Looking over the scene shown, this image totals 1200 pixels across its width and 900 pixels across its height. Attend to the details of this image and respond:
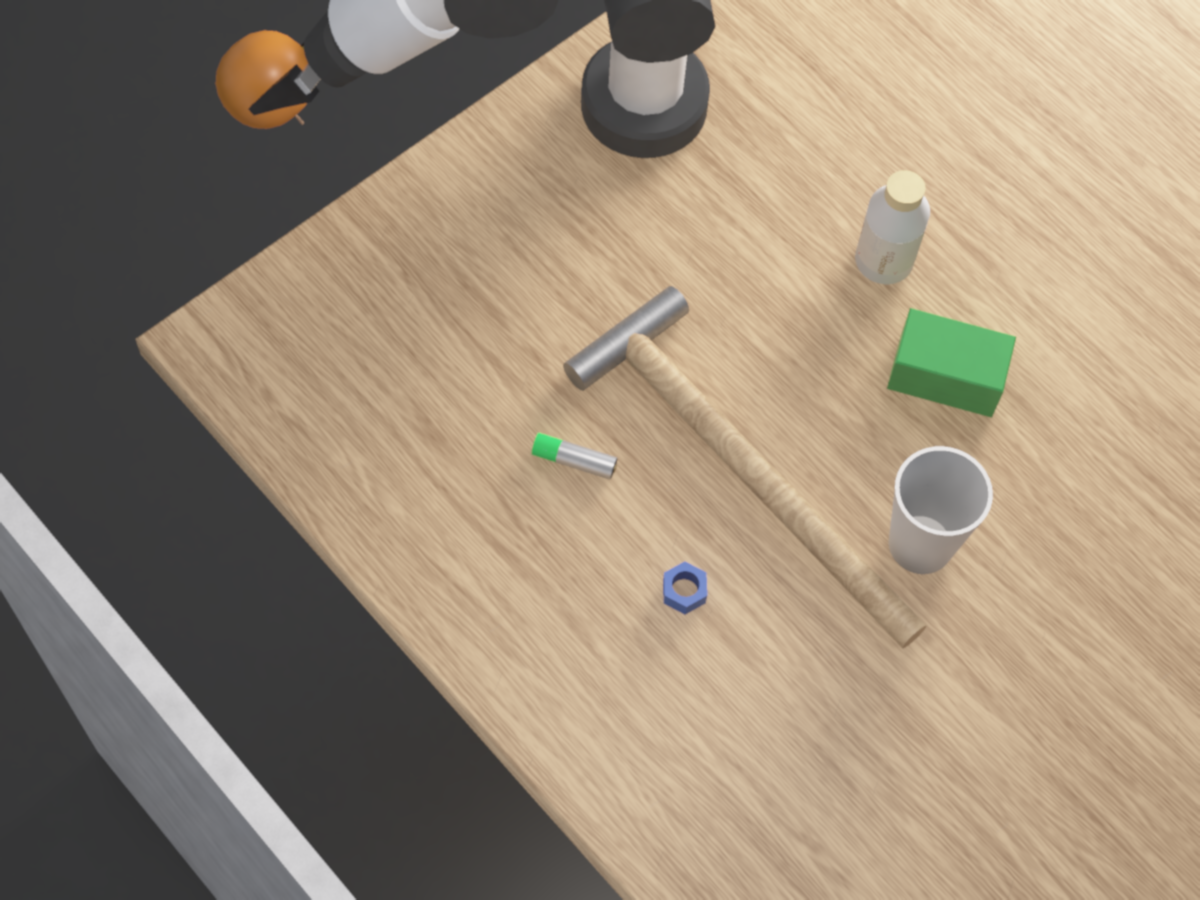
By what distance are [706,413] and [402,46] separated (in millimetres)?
363

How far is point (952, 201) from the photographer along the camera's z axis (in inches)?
69.39

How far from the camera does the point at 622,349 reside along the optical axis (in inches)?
65.59

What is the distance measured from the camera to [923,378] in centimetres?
165.1

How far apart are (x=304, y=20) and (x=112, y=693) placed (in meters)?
1.356

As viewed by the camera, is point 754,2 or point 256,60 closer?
point 256,60

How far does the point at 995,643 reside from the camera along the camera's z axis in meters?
1.593

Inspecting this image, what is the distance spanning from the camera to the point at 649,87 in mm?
1714

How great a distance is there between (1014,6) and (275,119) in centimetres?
65.7

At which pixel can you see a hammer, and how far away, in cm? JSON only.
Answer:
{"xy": [738, 453], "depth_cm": 162.7}

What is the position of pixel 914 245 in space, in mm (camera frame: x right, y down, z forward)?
(250, -163, 1679)

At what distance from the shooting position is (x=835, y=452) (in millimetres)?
1658

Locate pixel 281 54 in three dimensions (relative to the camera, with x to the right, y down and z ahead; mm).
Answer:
(-251, -311, 1661)

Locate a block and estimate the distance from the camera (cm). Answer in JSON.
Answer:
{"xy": [951, 362], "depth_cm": 164.2}

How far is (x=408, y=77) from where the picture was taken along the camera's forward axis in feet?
8.742

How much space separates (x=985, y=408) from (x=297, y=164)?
120.1cm

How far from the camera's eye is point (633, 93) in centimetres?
172.6

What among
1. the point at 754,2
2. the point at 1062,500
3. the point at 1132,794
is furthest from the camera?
the point at 754,2

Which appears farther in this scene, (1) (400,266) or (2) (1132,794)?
(1) (400,266)
